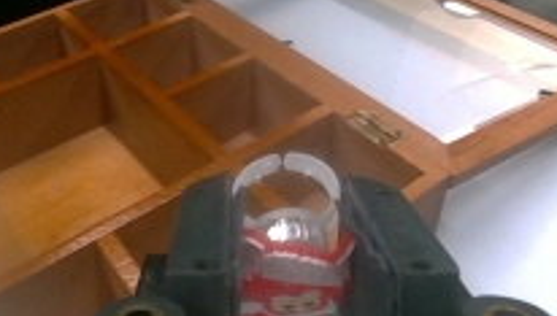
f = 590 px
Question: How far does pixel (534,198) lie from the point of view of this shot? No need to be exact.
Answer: Pixel (534,198) sits about 30 centimetres away.

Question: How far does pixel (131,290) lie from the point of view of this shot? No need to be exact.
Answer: Pixel (131,290) sits about 21 centimetres away.

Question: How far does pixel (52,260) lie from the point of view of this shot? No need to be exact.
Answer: Pixel (52,260) sits about 21 centimetres away.

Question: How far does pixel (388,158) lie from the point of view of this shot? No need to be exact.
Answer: Pixel (388,158) sits about 26 centimetres away.

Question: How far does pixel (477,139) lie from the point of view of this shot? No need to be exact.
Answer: Pixel (477,139) sits about 27 centimetres away.

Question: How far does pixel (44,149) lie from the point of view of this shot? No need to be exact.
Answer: Pixel (44,149) sits about 34 centimetres away.

